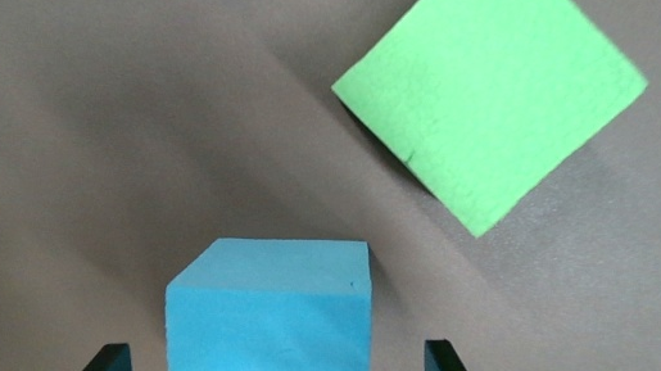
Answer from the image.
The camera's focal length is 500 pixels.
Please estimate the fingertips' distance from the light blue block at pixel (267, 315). 31 mm.
